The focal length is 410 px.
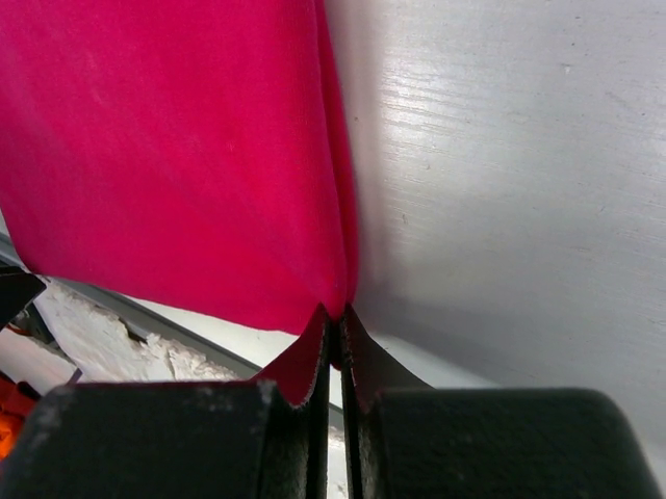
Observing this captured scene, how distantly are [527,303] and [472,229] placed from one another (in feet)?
0.09

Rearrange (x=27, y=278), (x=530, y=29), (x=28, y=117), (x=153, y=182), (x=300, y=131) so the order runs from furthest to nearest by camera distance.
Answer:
(x=27, y=278), (x=28, y=117), (x=153, y=182), (x=300, y=131), (x=530, y=29)

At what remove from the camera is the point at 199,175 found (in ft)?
0.47

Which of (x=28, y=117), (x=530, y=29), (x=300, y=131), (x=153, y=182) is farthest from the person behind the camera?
(x=28, y=117)

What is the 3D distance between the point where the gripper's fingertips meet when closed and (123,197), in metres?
0.11

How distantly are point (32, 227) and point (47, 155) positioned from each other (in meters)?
0.06

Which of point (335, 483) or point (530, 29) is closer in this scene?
point (530, 29)

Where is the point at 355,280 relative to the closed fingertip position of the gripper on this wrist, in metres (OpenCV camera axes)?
(0.006, -0.010, -0.009)

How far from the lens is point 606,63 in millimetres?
79

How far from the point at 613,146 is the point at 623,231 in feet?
0.07

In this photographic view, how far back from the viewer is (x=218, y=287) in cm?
17.3

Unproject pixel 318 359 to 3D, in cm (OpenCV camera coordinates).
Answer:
(-0.5, 2.4, 9.6)

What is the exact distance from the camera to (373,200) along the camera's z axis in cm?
12.3

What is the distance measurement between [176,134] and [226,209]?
3.0 centimetres

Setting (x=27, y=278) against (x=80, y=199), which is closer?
(x=80, y=199)

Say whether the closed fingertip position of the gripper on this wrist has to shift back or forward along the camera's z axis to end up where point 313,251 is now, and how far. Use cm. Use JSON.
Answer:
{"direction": "back", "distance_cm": 2.1}

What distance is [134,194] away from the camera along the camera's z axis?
171 mm

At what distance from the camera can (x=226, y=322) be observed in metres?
0.20

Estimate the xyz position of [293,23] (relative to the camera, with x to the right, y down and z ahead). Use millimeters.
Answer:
(-12, -57, 100)

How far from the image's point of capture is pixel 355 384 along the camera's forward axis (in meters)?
0.08

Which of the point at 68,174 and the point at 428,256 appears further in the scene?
the point at 68,174

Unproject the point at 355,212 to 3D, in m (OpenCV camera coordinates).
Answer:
(0.004, -0.013, 0.127)

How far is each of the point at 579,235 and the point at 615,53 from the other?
40mm

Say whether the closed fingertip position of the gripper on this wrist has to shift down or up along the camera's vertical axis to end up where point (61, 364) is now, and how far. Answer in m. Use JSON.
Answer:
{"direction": "down", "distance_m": 0.090}

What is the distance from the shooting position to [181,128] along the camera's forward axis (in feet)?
0.45

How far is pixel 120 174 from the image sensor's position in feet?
0.55
